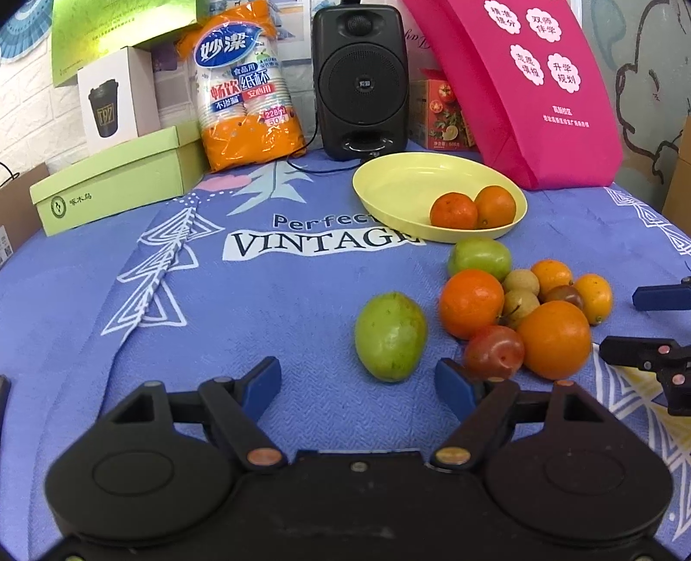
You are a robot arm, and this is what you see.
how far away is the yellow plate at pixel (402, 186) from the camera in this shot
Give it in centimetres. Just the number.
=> 34.7
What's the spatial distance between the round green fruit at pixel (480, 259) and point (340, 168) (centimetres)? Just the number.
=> 25.7
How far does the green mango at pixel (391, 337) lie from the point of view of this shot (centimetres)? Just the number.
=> 15.1
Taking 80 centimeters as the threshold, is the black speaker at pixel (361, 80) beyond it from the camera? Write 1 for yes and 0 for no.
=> 0
